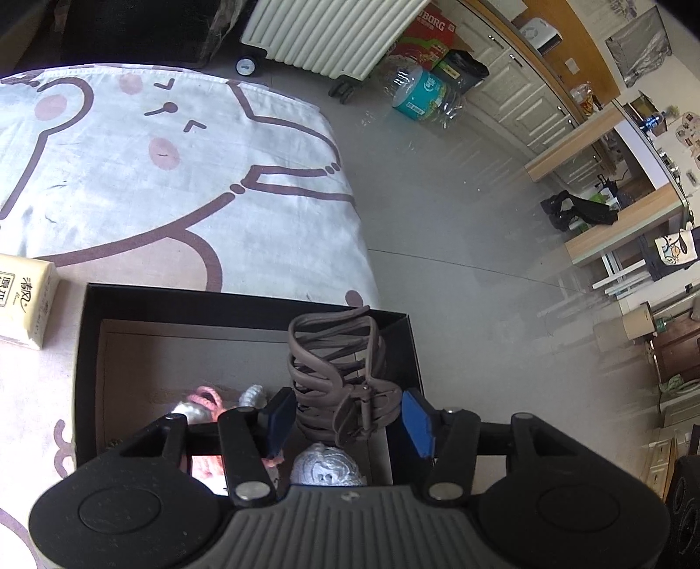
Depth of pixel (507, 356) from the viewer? ~71.3 centimeters.
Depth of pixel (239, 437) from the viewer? ~8.2 centimeters.
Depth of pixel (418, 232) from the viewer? ~68.6 centimeters.
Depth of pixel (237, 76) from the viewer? ~58.5 centimeters.
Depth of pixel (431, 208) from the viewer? ~75.4 centimeters.
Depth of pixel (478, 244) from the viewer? ~81.8 centimeters.
